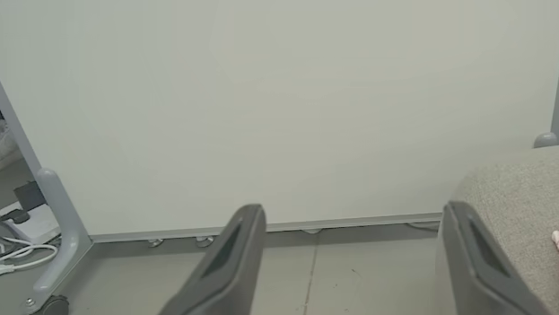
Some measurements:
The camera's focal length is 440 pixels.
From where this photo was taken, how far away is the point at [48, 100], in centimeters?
85.4 centimeters
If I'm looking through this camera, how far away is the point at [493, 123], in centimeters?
74.9 centimeters
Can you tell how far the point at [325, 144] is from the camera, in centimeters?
81.6 centimeters
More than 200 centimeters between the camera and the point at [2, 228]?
no
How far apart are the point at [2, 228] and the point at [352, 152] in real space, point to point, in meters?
0.944 meters
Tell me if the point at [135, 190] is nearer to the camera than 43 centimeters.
no
